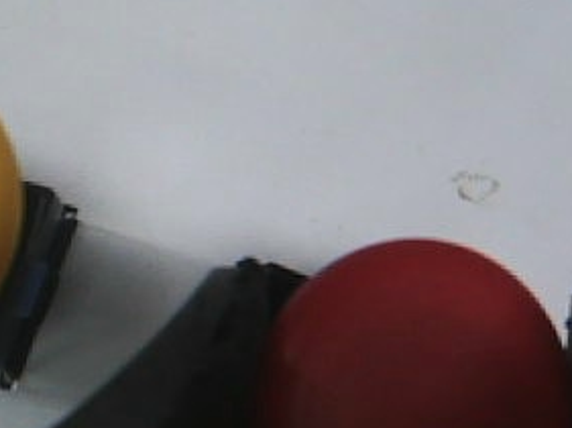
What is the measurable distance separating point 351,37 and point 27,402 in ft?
0.286

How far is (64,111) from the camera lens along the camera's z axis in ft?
0.614

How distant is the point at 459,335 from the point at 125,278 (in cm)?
8.9

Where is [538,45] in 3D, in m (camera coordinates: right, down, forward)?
(0.052, -0.035, 0.201)

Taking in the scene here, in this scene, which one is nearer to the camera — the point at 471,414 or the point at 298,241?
the point at 471,414

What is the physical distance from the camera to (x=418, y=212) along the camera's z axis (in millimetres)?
192

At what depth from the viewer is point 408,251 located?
4.57 inches

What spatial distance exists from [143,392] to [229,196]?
97mm

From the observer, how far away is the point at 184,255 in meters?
0.186

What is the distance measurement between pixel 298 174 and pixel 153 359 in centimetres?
9.4

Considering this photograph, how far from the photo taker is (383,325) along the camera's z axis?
11.0 cm

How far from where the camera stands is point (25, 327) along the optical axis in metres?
0.157

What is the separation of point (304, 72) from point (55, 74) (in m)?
0.045

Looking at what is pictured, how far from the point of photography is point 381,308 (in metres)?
0.111

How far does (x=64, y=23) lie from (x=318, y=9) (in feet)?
0.156

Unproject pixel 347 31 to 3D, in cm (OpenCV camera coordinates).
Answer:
(1.2, -3.6, 19.6)

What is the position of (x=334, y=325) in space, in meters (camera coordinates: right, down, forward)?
(0.005, 0.012, 0.111)

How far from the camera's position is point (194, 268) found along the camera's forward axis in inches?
7.32

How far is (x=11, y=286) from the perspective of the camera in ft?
0.473
